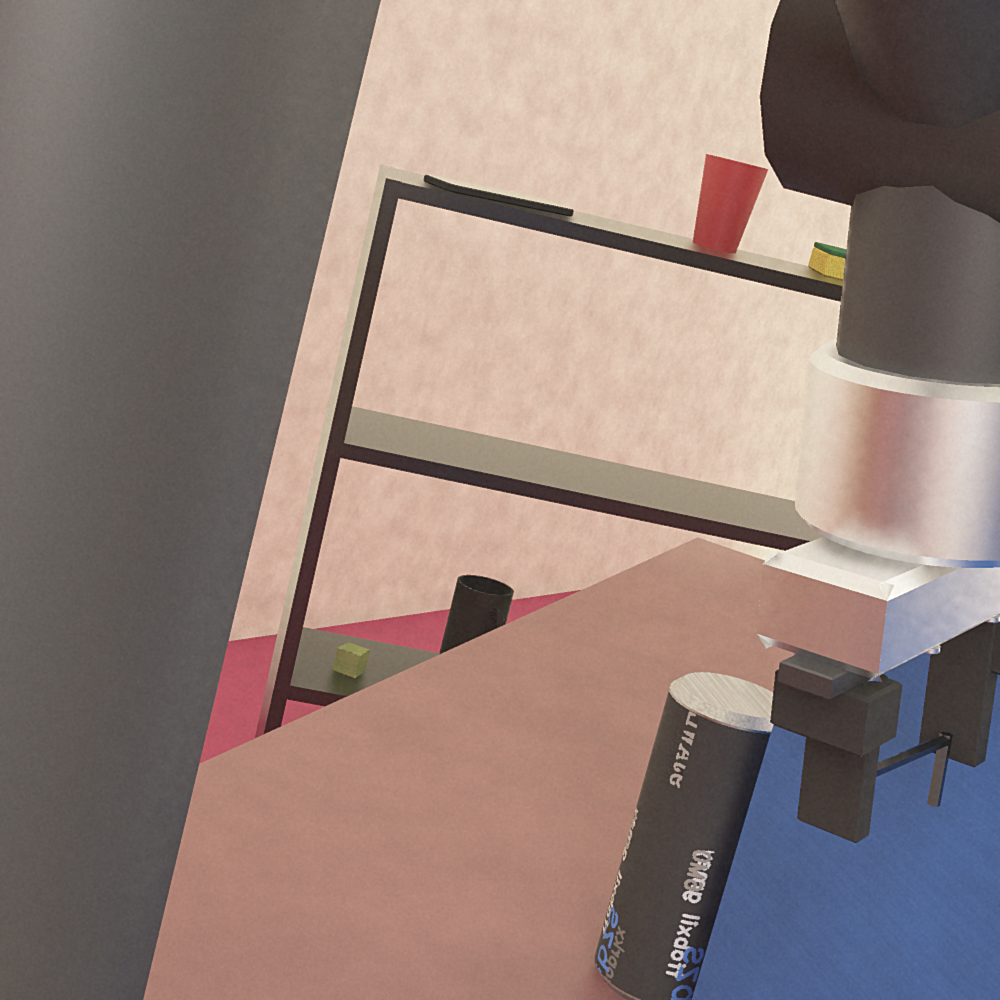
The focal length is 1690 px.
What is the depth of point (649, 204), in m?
4.204
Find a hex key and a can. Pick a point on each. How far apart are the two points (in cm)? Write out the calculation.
Hex key: at (924, 748), depth ≈ 47.6 cm
Can: at (684, 836), depth ≈ 67.7 cm
Difference in the image plane ≈ 7.9 cm
Depth difference = 67.7 - 47.6 = 20.1 cm
Distance = √(difference in the image plane² + depth difference²) = √(7.9² + 20.1²) = 21.6 cm
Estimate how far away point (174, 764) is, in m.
0.170
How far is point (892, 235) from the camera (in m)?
0.408
